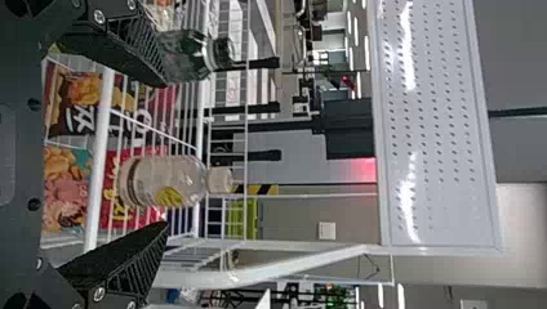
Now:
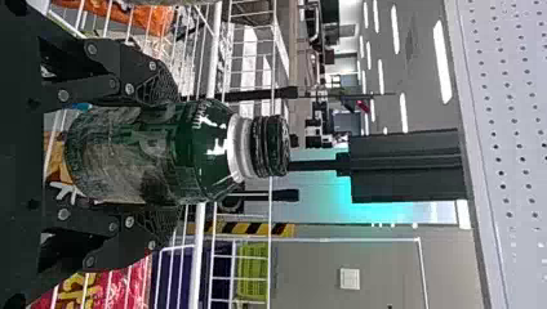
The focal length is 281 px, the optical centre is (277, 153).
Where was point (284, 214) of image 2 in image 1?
[269, 175]
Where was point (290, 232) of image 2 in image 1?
[274, 192]
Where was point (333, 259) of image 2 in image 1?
[311, 214]
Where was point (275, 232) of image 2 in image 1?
[261, 192]
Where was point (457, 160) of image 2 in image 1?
hidden
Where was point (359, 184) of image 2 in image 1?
[333, 141]
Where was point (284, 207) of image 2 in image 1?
[269, 169]
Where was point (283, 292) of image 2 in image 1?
hidden
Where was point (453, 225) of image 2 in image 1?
hidden
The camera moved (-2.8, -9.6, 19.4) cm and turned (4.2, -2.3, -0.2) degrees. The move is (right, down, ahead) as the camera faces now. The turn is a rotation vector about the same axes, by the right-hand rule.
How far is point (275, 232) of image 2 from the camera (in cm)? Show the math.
Same point in image 1: (261, 192)
Lens distortion: small
Without the rotation = (261, 192) rotated by (-4.2, 2.3, 0.2) degrees = (272, 213)
Disparity in y = 213 - 232 = -19 px
Pixels from centre = 213 - 153 = 60 px
Depth = (focal length × move down - pixels from centre × move ahead) / disparity = (281 × (-9.6) - 60 × 19.4) / (-19) = (-2697.6 - 1164) / (-19) = -3861.6 / (-19) = 203.2 cm
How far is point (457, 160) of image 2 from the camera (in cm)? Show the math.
Same point in image 1: hidden, so can't triangulate
Depth by eye ≈ 125.8 cm
